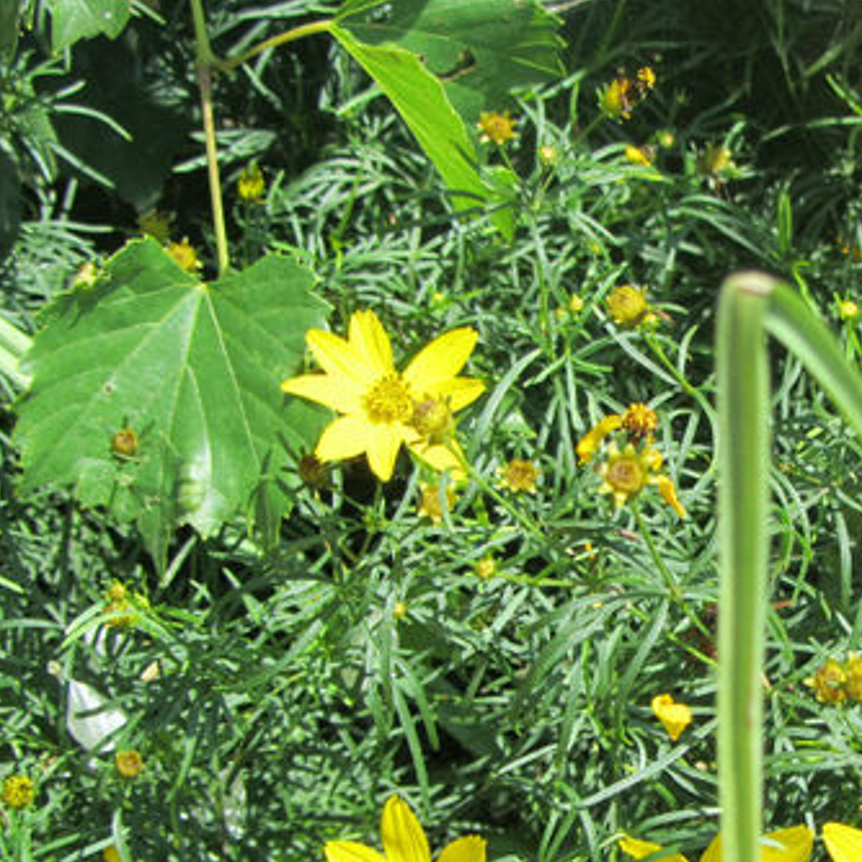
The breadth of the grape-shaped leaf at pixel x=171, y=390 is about 3in.
